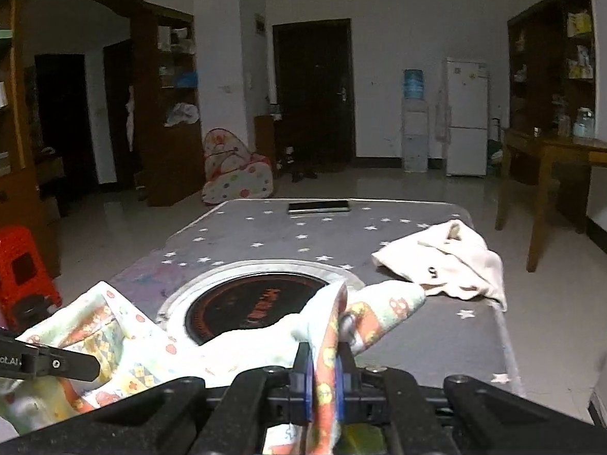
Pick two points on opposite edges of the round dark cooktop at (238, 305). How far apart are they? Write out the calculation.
Actual size: about 23.3 cm
Edge pixels: (184, 320), (325, 282)
Size in pixels = sqrt((325 - 184)^2 + (320 - 282)^2) = 146 px
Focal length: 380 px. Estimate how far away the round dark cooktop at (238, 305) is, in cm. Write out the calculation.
Depth = focal length * actual size / size in pixels = 380 * 23.3 / 146 = 60.6 cm
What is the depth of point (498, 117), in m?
4.282
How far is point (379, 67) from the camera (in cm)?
443.2
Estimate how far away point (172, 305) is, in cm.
57.5
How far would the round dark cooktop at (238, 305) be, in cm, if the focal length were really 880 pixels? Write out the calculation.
Depth = focal length * actual size / size in pixels = 880 * 23.3 / 146 = 140.4 cm
